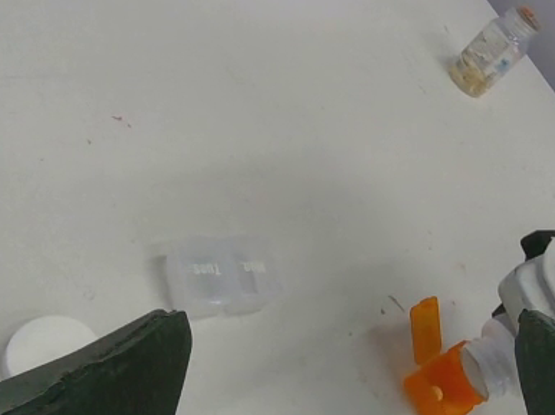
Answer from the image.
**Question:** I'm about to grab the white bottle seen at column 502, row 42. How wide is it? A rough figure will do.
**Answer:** Just about 2 in.

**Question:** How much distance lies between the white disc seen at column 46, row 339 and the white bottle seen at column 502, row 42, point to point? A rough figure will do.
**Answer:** Somewhere around 20 in.

